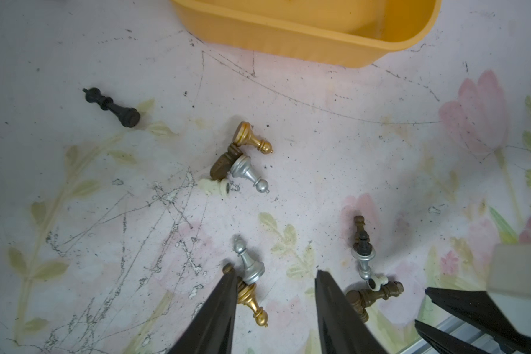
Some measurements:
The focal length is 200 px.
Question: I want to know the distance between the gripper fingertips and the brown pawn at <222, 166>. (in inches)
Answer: 4.9

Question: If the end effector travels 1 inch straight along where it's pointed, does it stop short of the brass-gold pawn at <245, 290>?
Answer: yes

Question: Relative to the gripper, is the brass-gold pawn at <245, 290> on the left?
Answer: yes

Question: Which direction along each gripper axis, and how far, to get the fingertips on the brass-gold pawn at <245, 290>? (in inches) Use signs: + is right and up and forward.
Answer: -1.2, -3.8, 2.5

